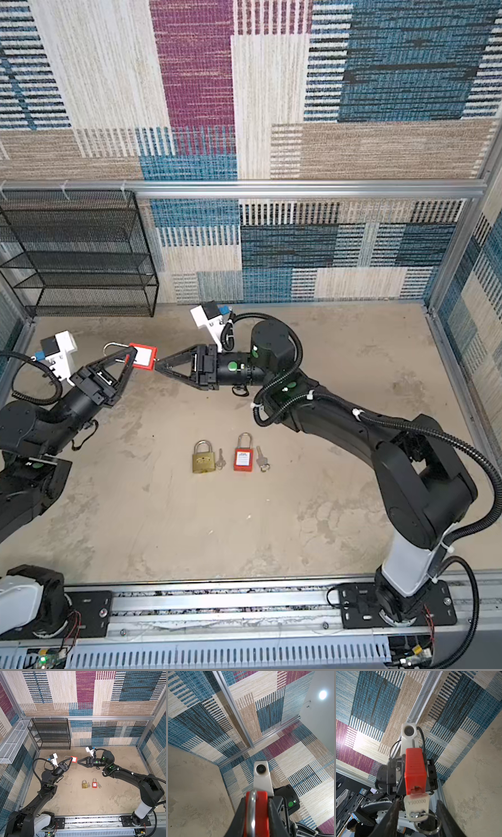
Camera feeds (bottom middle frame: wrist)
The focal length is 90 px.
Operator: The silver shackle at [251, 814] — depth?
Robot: 0.082 m.
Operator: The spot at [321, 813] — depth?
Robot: 0.648 m.
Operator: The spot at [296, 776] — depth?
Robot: 0.762 m.
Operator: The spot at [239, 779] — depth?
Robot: 0.890 m.
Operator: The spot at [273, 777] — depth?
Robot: 0.811 m.
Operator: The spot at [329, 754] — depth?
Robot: 0.746 m.
